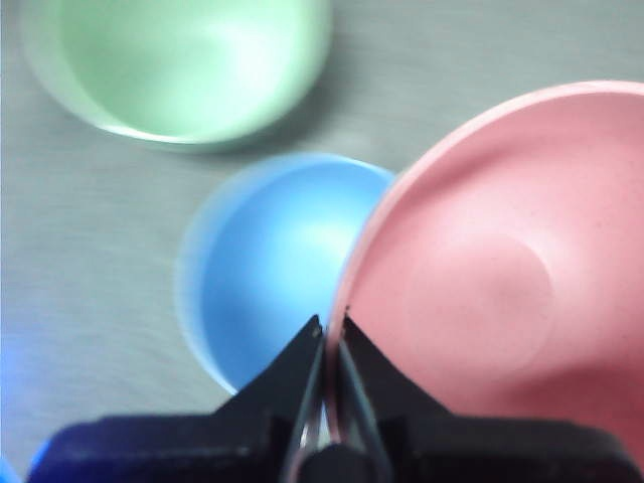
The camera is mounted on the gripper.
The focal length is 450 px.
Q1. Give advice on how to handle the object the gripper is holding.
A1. Keep a firm but gentle pinch on the thin rim so the bowl doesn't slip or tilt.

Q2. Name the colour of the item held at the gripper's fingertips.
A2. Pink

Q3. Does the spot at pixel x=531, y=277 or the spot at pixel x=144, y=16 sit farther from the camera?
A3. spot at pixel x=144, y=16

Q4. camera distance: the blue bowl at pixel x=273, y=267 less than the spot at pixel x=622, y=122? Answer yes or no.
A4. No.

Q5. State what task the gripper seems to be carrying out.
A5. Picking up or moving bowls

